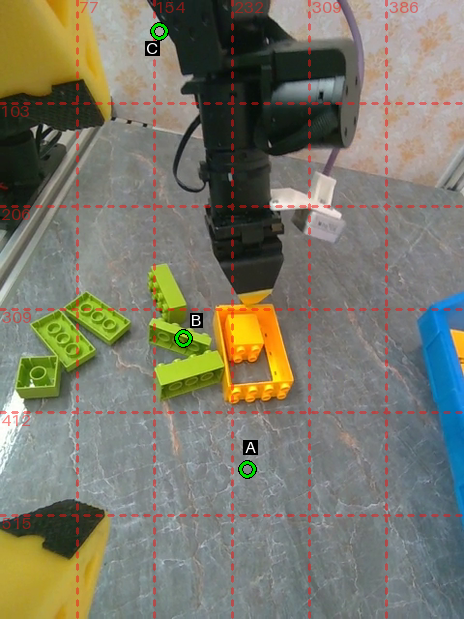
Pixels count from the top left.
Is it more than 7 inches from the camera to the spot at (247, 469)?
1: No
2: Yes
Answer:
2
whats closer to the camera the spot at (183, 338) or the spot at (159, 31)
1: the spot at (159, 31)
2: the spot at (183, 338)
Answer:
2
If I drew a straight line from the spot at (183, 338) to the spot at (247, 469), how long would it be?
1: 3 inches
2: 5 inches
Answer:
2
